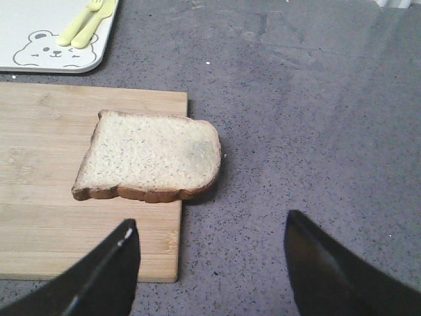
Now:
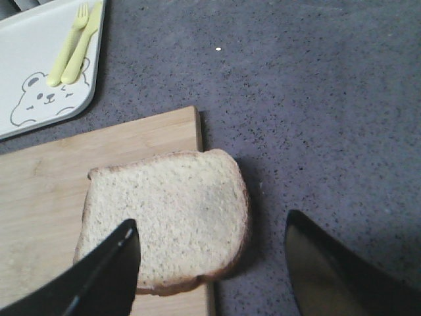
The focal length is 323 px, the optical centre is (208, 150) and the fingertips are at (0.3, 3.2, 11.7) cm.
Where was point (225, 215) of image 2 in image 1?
[204, 160]
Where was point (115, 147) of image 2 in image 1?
[118, 102]
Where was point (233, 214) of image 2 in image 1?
[210, 161]
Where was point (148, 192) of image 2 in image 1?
[148, 135]
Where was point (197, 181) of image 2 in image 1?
[187, 136]
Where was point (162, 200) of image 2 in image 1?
[159, 142]
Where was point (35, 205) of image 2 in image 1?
[39, 125]
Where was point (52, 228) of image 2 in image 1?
[56, 144]
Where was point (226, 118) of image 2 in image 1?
[207, 109]
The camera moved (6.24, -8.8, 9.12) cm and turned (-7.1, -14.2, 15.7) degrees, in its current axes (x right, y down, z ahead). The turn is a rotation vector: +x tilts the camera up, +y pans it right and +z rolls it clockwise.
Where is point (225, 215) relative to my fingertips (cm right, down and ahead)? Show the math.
Match in image 1: (204, 160)
Lens distortion: small
Without the rotation = (204, 160) rotated by (7.1, 14.2, -15.7) degrees = (282, 109)
Shift in y = 109 − 215 = -106 px
Pixels from centre = 109 − 150 = -41 px
Depth = (focal length × move down − pixels from centre × move ahead) ÷ shift = (323 × (-8.8) − (-41) × 9.12) ÷ (-106) = (-2842.4 − (-373.92)) ÷ (-106) = -2468.48 ÷ (-106) = 23.3 cm
Right of the camera = (x − centre x) × depth ÷ focal length = (225 − 208) × 23.3 ÷ 323 = 1.2 cm
Down from the camera = (y − centre y) × depth ÷ focal length = (215 − 150) × 23.3 ÷ 323 = 4.7 cm
Offset = (right, down, depth) − fingertips = (1.2, 4.7, 23.3) − (0.3, 3.2, 11.7) = (0.9, 1.5, 11.6) cm
Between the fingers? no
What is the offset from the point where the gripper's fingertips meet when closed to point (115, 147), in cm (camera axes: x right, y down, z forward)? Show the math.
Match in image 1: (118, 102)
Lens distortion: small
Without the rotation = (118, 102) rotated by (7.1, 14.2, -15.7) degrees = (184, 78)
Shift in x = 184 − 115 = 69 px
Pixels from centre = 184 − 208 = -24 px
Depth = (focal length × move right − pixels from centre × move ahead) ÷ shift = (323 × 6.24 − (-24) × 9.12) ÷ 69 = (2015.52 − (-218.88)) ÷ 69 = 2234.4 ÷ 69 = 32.4 cm
Right of the camera = (x − centre x) × depth ÷ focal length = (115 − 208) × 32.4 ÷ 323 = -9.3 cm
Down from the camera = (y − centre y) × depth ÷ focal length = (147 − 150) × 32.4 ÷ 323 = -0.3 cm
Offset = (right, down, depth) − fingertips = (-9.3, -0.3, 32.4) − (0.3, 3.2, 11.7) = (-9.6, -3.5, 20.7) cm
Between the fingers? no
